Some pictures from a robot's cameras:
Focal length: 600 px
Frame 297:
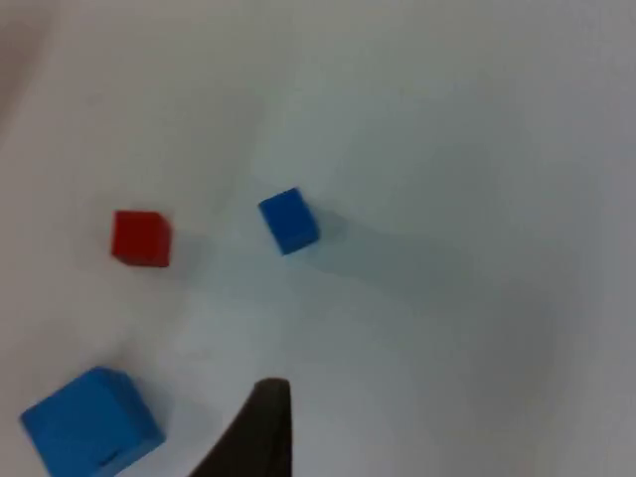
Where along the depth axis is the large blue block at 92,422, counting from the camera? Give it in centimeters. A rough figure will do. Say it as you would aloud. thirty-two centimetres
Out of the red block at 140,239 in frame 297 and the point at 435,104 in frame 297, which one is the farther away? the point at 435,104 in frame 297
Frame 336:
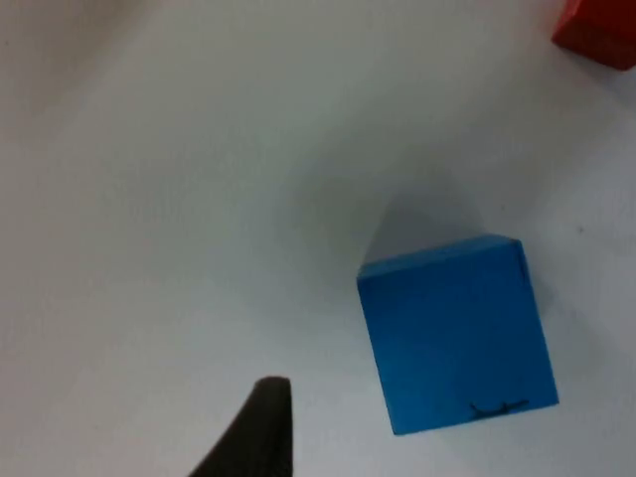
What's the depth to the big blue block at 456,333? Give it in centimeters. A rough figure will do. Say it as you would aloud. eighteen centimetres
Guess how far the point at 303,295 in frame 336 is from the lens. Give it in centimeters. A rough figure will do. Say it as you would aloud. twenty-three centimetres
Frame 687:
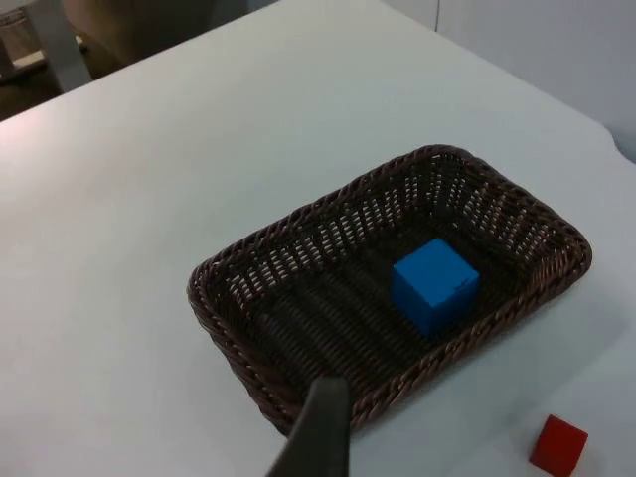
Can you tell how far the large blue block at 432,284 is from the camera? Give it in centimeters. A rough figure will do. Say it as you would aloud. forty-eight centimetres
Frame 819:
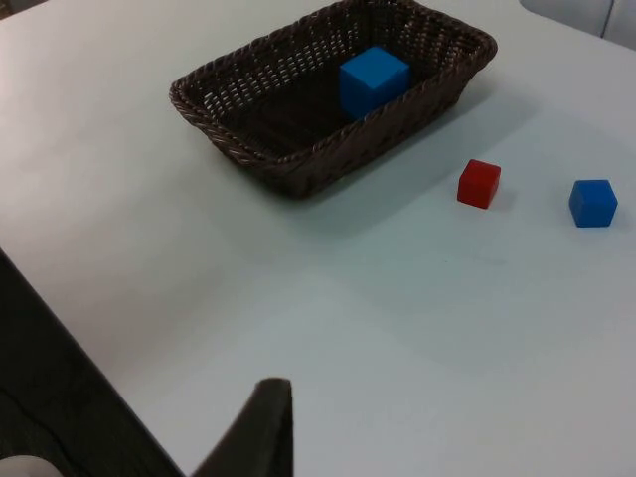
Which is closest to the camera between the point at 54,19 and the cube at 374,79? the cube at 374,79
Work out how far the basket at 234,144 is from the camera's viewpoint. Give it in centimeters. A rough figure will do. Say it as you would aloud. fifty-two centimetres
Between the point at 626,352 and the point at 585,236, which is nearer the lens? the point at 626,352
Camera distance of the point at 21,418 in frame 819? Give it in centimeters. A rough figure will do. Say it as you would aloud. one hundred thirty centimetres
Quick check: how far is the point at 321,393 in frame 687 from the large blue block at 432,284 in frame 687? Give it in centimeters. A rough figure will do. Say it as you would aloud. thirty-eight centimetres
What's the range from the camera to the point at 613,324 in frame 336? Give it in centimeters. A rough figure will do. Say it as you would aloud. twenty-two centimetres
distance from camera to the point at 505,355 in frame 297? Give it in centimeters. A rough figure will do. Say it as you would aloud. thirty-eight centimetres
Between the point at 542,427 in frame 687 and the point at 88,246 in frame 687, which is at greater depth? the point at 88,246 in frame 687
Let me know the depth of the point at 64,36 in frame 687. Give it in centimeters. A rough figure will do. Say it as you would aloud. one hundred thirteen centimetres
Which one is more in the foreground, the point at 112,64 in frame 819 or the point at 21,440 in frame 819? the point at 112,64 in frame 819
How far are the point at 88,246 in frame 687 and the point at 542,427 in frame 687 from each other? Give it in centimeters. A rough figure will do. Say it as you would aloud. forty-five centimetres
